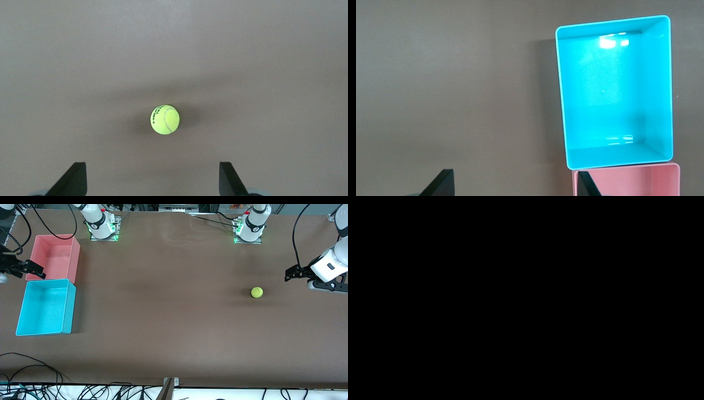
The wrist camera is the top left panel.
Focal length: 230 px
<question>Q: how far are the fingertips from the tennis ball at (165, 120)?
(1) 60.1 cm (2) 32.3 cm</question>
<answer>2</answer>
